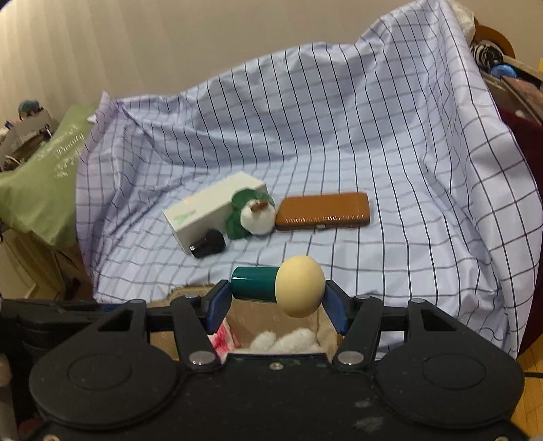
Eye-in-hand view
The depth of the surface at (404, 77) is eighteen inches.
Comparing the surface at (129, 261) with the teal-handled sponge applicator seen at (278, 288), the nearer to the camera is the teal-handled sponge applicator seen at (278, 288).
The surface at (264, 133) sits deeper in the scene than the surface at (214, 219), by eight inches.
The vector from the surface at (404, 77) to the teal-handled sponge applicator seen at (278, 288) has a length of twenty-two inches.
